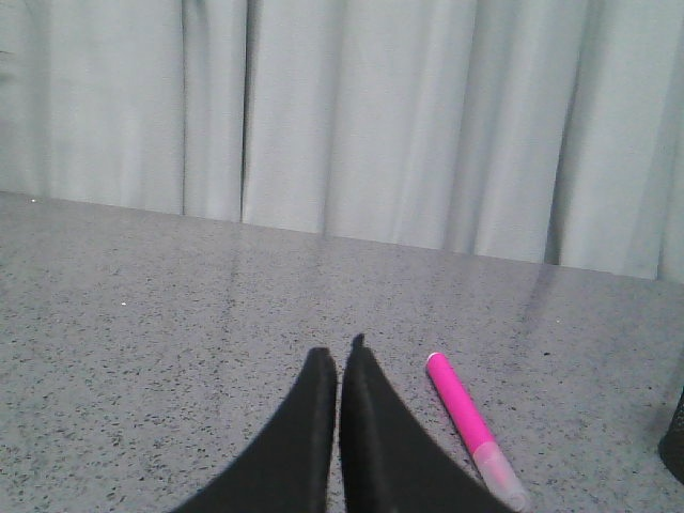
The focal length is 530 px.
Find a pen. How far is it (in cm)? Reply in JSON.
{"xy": [502, 481], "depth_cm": 25.9}
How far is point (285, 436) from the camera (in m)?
0.078
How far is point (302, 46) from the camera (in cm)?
61.5
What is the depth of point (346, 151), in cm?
68.3
